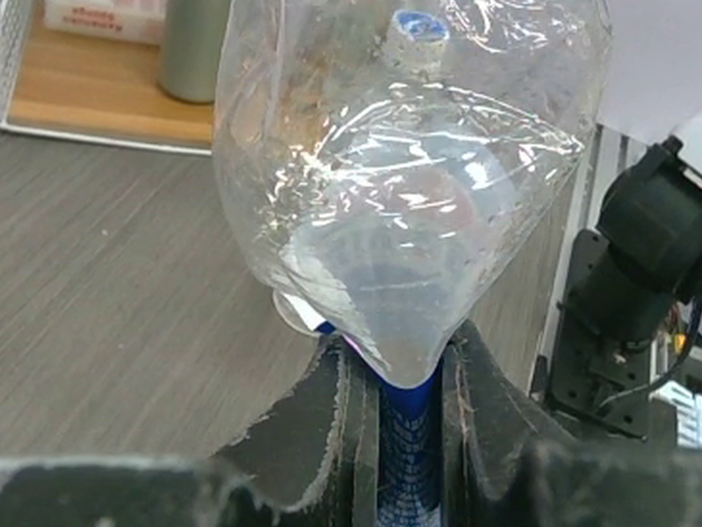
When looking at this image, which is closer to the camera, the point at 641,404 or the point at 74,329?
the point at 74,329

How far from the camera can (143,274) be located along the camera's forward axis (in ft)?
1.565

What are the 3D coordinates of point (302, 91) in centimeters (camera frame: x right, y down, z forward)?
(-0.6, -2.2, 9.7)

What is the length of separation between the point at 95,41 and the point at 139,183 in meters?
0.164

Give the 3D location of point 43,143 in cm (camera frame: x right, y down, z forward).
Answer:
(-21.0, -8.3, 53.7)

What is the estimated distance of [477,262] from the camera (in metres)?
0.101

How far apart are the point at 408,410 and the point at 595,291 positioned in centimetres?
43.5

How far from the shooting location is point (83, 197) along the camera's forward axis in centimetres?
51.0

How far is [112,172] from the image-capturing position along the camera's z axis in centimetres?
53.6

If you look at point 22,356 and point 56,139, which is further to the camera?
point 56,139

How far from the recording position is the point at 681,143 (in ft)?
1.450

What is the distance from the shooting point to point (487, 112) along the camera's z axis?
9.7 centimetres

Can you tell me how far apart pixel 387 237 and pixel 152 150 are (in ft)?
1.614

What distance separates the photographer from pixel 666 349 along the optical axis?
55.1 cm

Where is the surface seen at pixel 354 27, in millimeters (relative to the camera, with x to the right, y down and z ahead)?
(1, -30, 95)

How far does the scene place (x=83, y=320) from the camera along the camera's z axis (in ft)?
1.448

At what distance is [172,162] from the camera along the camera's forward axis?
0.559m

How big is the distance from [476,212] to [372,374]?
0.031 metres

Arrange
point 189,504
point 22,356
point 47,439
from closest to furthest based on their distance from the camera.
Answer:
1. point 189,504
2. point 47,439
3. point 22,356

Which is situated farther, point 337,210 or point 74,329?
point 74,329

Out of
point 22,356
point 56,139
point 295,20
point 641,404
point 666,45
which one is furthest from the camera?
point 666,45

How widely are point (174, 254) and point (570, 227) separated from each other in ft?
1.094

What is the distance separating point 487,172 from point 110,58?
0.572 meters
